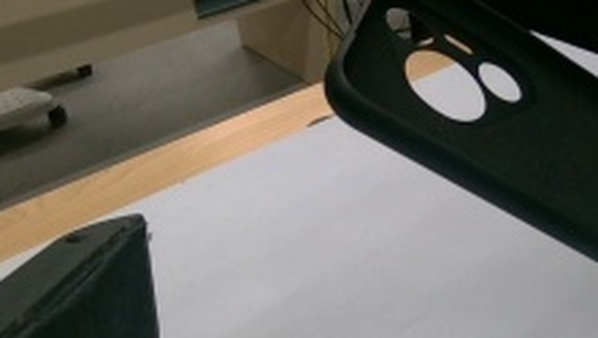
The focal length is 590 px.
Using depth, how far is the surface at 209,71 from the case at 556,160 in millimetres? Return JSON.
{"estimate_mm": 2013}
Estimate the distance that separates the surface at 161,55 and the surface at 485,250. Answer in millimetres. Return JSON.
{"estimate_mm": 2063}
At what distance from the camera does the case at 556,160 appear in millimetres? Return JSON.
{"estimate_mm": 155}
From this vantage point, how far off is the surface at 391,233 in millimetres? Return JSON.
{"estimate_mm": 380}
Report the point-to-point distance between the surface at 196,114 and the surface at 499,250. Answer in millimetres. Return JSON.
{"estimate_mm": 1584}
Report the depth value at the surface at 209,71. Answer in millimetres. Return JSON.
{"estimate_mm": 2105}
